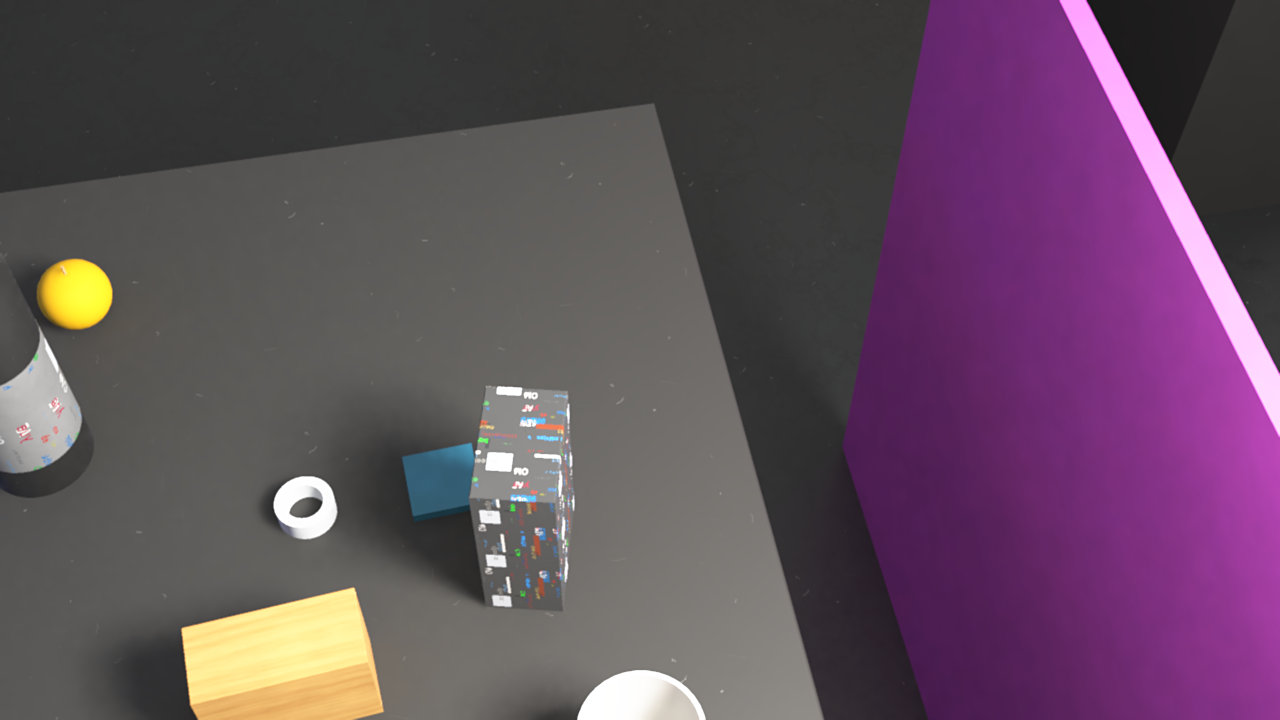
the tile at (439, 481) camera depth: 1345mm.
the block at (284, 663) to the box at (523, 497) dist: 211mm.
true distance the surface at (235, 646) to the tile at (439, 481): 241mm.
